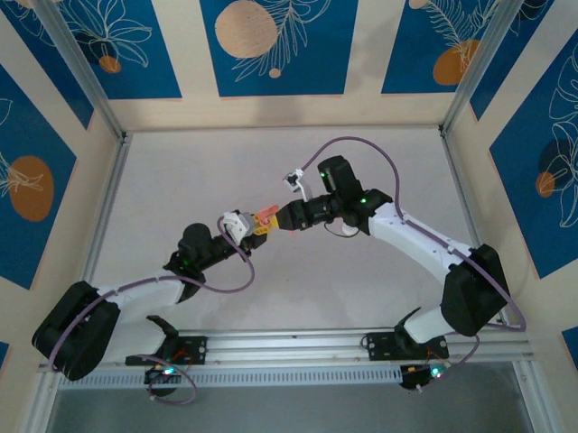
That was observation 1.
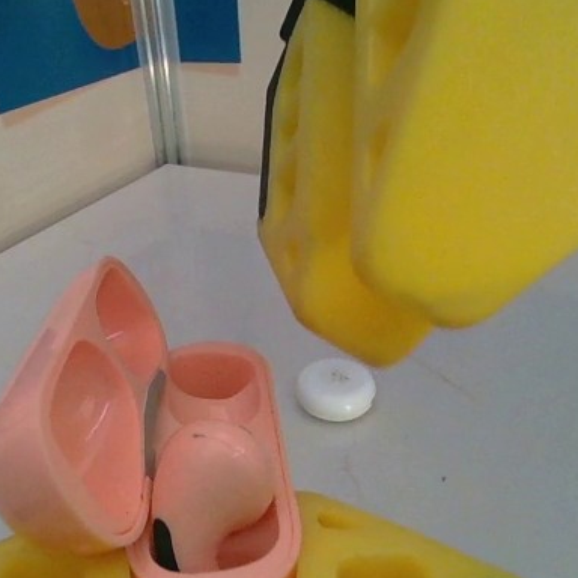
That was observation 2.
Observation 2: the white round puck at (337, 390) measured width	5.0 centimeters.
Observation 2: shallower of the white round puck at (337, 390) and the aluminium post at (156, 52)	The white round puck.
